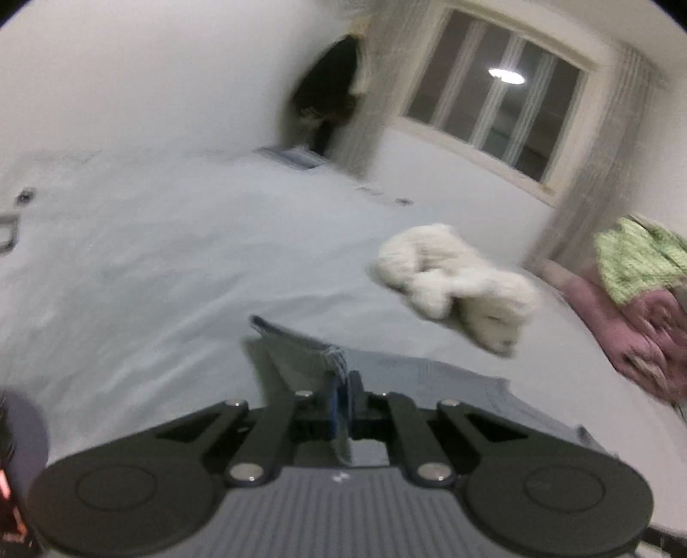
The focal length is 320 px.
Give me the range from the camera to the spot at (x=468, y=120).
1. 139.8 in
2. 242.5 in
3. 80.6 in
3.

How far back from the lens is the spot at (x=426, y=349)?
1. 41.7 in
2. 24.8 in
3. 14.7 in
3.

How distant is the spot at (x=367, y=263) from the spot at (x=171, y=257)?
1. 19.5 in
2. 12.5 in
2.

